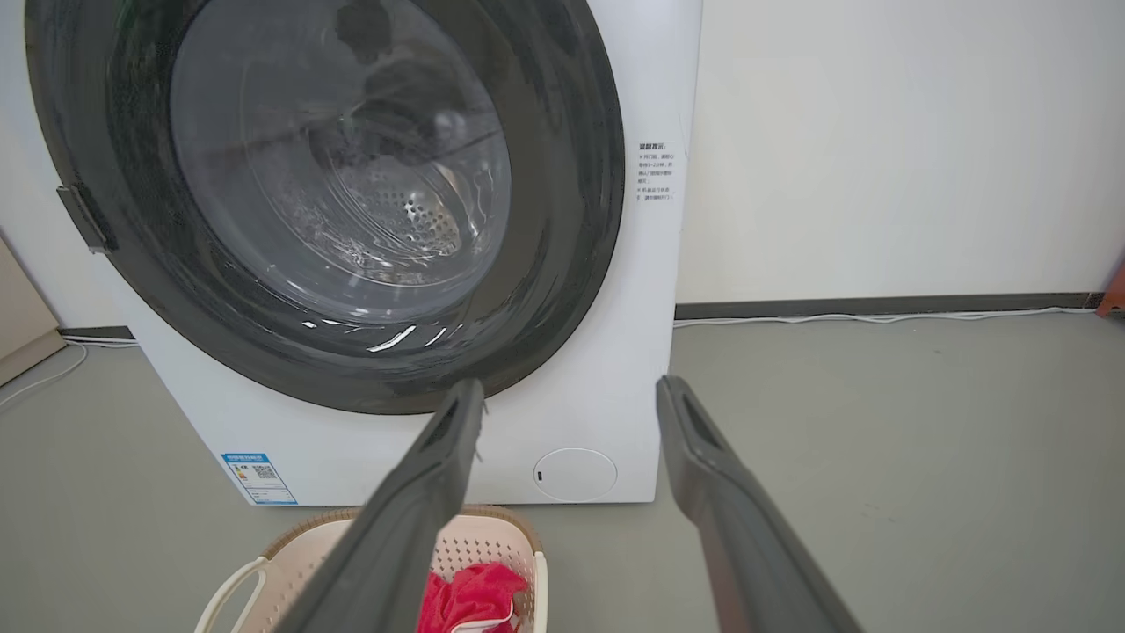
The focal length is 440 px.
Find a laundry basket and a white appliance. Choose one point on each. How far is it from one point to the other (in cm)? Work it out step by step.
Laundry basket: at (486, 534), depth ≈ 47.9 cm
White appliance: at (373, 108), depth ≈ 37.9 cm
Offset across the image ≈ 43.3 cm
Depth offset = 47.9 - 37.9 = 10.0 cm
Total distance = √(offset across the image² + depth offset²) = √(43.3² + 10.0²) = 44.4 cm
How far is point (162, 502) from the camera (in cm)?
69.6
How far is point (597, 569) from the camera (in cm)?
54.6
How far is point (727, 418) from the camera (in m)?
0.730
